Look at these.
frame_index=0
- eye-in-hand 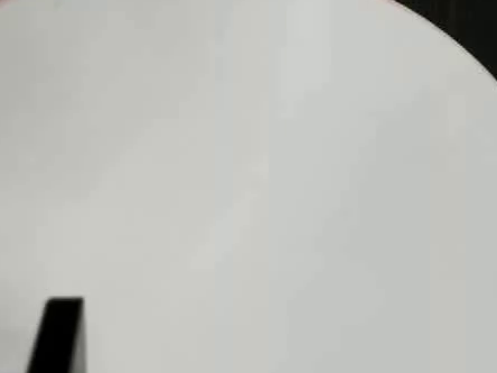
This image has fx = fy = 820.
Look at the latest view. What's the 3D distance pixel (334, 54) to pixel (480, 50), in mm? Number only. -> 1036
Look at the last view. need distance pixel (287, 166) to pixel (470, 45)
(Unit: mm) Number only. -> 1039
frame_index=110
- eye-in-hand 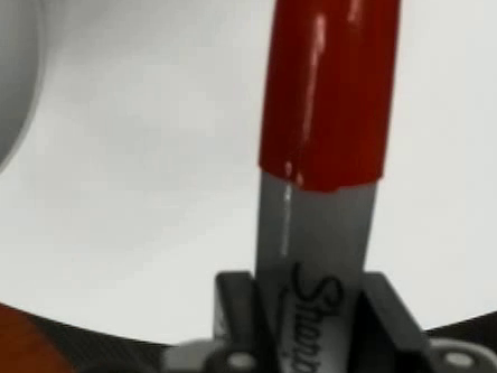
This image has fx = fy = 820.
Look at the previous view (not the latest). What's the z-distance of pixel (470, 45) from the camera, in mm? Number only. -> 1468
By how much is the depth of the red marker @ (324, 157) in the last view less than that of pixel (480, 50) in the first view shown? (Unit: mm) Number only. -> 1331
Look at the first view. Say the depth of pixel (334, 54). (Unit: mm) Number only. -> 510
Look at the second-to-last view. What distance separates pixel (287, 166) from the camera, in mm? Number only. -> 515
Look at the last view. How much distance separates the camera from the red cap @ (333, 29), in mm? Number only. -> 140
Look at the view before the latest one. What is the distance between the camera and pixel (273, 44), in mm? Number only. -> 495
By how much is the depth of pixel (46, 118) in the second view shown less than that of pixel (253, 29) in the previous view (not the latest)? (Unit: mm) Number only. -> 127
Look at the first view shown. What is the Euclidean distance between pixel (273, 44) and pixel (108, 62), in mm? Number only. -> 99
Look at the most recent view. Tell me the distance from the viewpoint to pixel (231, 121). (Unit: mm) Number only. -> 378
